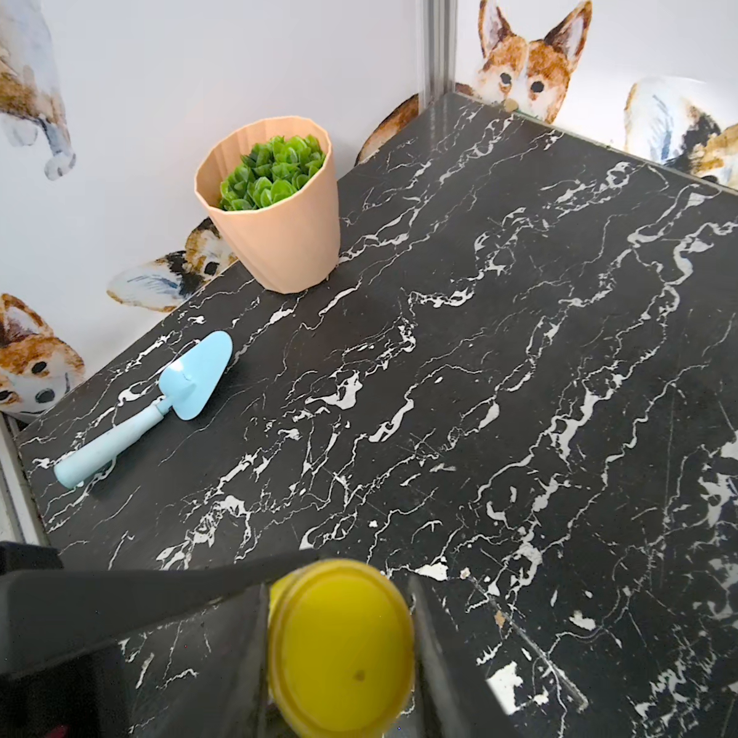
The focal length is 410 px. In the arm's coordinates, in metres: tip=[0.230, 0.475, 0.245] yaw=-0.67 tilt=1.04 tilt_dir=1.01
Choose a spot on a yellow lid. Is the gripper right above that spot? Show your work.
Yellow lid: at (338, 631)
Where the gripper would land: (347, 609)
Error right in the picture ≈ 0.000 m
Error up in the picture ≈ -0.004 m
Picture right, in the arm's axes = (cos(yaw), sin(yaw)) = (cos(-0.67), sin(-0.67)) = (0.784, -0.621)
Picture up, in the arm's axes = (-sin(yaw), cos(yaw)) = (0.621, 0.784)
Move = error right × picture right + error up × picture up = 0.000 × (0.784, -0.621) + (-0.004) × (0.621, 0.784) = (-0.002, -0.003) m
New position = tip + move = (0.230, 0.475) + (-0.002, -0.003) = (0.228, 0.472) m
Length of the move = √((-0.002)² + (-0.003)²) = 0.004 m
Lined up (within 0.02 m)? 0.004 < 0.02, so yes
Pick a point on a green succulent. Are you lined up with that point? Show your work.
Green succulent: at (281, 164)
Where the gripper would land: (347, 609)
Error right in the picture ≈ -0.074 m
Error up in the picture ≈ 0.323 m
Picture right, in the arm's axes = (cos(yaw), sin(yaw)) = (cos(-0.67), sin(-0.67)) = (0.784, -0.621)
Picture up, in the arm's axes = (-sin(yaw), cos(yaw)) = (0.621, 0.784)
Move = error right × picture right + error up × picture up = -0.074 × (0.784, -0.621) + 0.323 × (0.621, 0.784) = (0.143, 0.299) m
New position = tip + move = (0.230, 0.475) + (0.143, 0.299) = (0.373, 0.774) m
Length of the move = √(0.143² + 0.299²) = 0.331 m
Lined up (within 0.02 m)? 0.331 ≥ 0.02, so no
